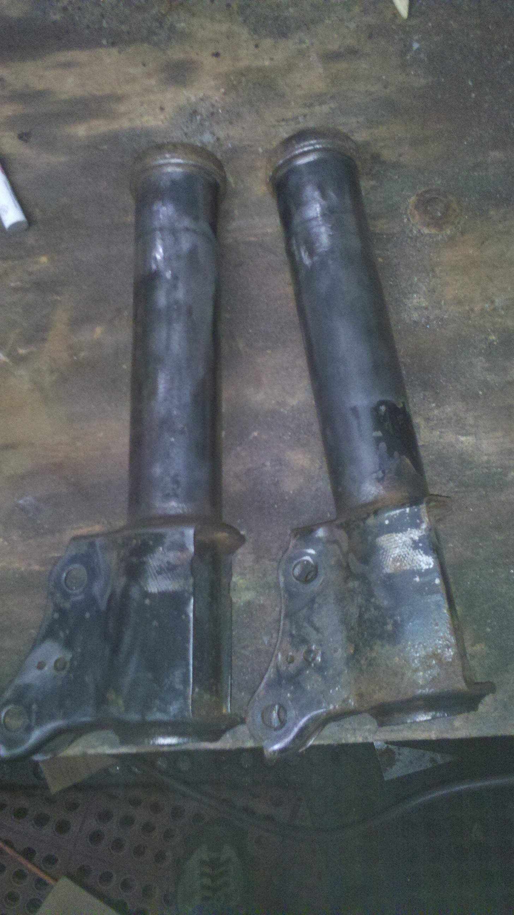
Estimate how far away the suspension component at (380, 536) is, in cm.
41.7
